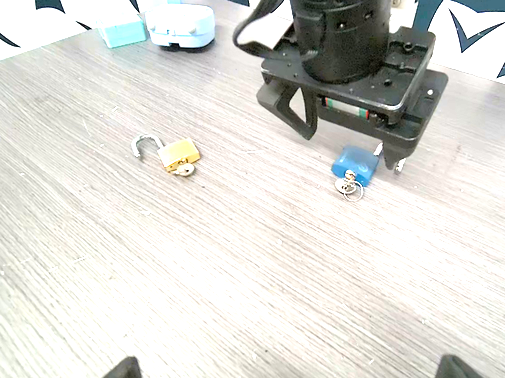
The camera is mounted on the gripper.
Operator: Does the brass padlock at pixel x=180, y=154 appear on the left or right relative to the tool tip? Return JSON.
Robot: {"result": "left"}
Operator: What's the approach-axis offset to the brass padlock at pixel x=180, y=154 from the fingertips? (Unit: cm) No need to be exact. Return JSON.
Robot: {"result_cm": 23}
